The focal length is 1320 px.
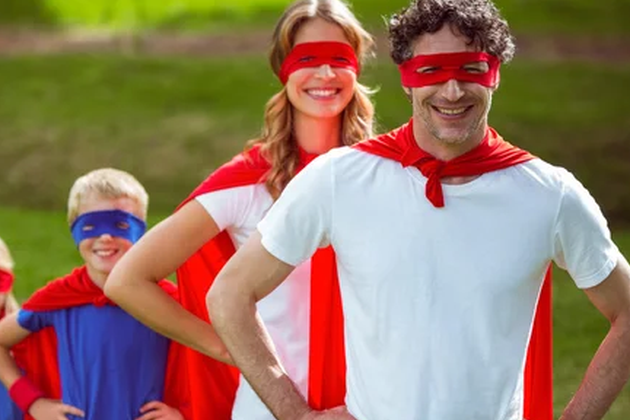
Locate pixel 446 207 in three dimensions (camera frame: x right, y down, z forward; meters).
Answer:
(0.33, -0.01, 3.27)

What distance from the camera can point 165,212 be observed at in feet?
50.7

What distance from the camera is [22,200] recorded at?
16.4m

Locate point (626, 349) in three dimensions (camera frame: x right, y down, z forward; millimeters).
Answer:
(804, 360, 3427)

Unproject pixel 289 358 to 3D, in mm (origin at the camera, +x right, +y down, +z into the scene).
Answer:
(-78, 452, 4026)

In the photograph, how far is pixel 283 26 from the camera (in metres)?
4.47

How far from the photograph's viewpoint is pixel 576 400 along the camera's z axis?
11.4 ft

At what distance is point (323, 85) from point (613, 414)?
5190 millimetres

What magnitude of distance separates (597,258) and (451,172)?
16.7 inches

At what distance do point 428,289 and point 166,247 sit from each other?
4.02 ft

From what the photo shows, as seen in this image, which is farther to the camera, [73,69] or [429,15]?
[73,69]

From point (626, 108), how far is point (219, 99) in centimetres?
545

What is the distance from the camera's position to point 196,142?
17.1 meters

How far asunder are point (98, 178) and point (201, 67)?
570 inches

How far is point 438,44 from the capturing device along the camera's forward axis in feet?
11.3

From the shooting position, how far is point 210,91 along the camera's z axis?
18508 millimetres

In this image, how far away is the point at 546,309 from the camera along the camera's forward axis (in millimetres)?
3662

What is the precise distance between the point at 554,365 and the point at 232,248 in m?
5.85

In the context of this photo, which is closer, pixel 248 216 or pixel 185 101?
pixel 248 216

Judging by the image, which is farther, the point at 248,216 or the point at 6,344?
the point at 6,344

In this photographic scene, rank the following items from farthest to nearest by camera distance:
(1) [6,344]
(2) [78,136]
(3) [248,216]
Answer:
(2) [78,136], (1) [6,344], (3) [248,216]

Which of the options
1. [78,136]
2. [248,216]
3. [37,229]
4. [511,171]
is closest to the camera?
[511,171]

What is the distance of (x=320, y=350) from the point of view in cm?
374
